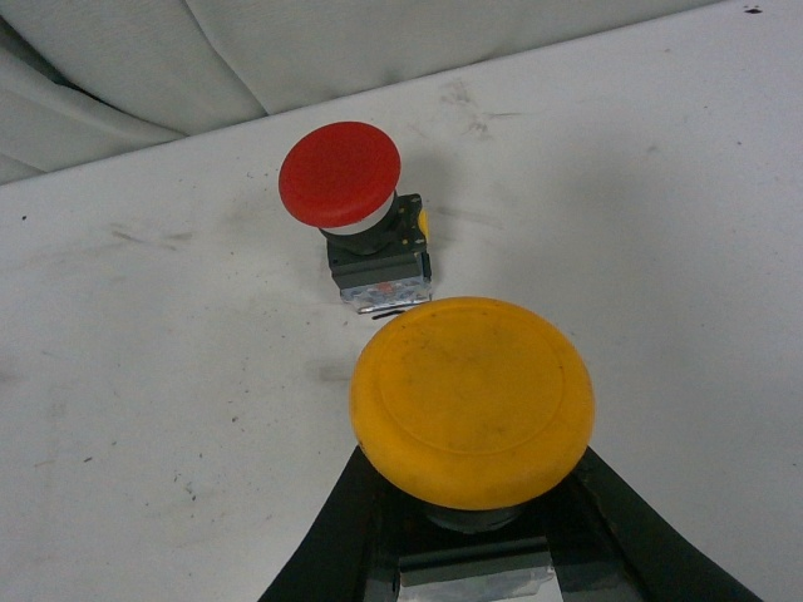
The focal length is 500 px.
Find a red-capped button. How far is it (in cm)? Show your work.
Pixel: (341, 169)
Edges: (296, 218), (382, 132)
Size in the image = sqrt((382 - 296)^2 + (218 - 132)^2) = 122 px
True size ≈ 3.7 cm
Depth = focal length * true size / size in the image = 500 * 3.7 / 122 = 15.2 cm
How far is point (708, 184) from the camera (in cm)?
20.5
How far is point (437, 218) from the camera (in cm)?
22.4
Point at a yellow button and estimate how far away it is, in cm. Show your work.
Pixel: (472, 398)
Edges: (350, 403), (592, 403)
Size in the image = 592 - 350 = 242 px
True size ≈ 3.5 cm
Depth = focal length * true size / size in the image = 500 * 3.5 / 242 = 7.2 cm
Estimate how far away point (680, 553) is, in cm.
6.2
